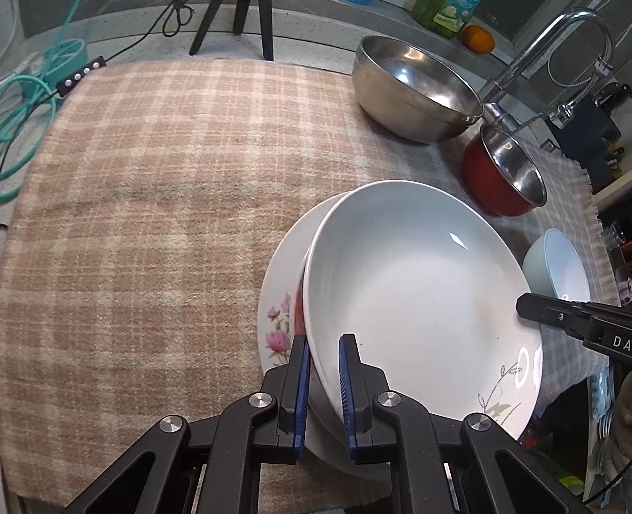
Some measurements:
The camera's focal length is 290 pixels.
> Where along the depth axis is the surface at (341, 152), counting from the camera? [cm]
~24.3 centimetres
> Where along the depth axis is the surface at (336, 332), counting from the camera? [cm]
~13.8 centimetres
> Where along the depth axis is the surface at (534, 276), counting from the camera? [cm]
~21.9 centimetres
> Where along the depth axis is the surface at (430, 30), counting from the camera? [cm]
~38.0 centimetres
> Where along the depth axis is the surface at (297, 200), counting from the camera? [cm]
~21.2 centimetres
> Where along the depth axis is the surface at (547, 106), counting from the camera? [cm]
~49.9 centimetres
> How far away does the surface at (362, 414) sit from the point where this was shot? [cm]
~7.1 centimetres
